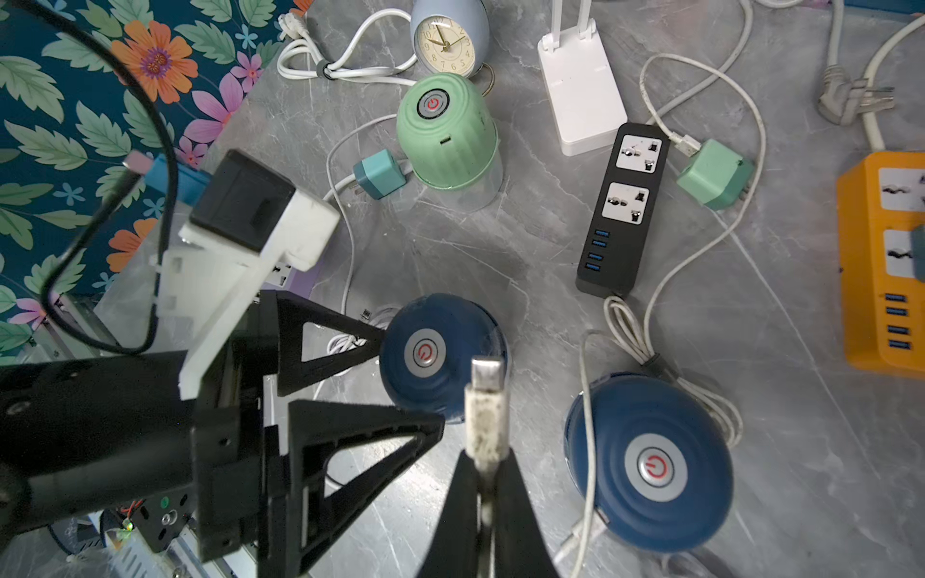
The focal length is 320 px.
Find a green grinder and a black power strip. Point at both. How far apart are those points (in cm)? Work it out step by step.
Green grinder: pixel (448, 133), depth ≈ 26.2 cm
Black power strip: pixel (623, 210), depth ≈ 29.1 cm
Offset across the image ≈ 16.3 cm
Depth offset = 29.1 − 26.2 = 2.9 cm
Distance = √(offset across the image² + depth offset²) = √(16.3² + 2.9²) = 16.6 cm
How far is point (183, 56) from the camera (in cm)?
49.3
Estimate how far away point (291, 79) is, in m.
0.507
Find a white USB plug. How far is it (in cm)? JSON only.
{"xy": [485, 396], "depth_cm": 7.7}
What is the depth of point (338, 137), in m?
0.451
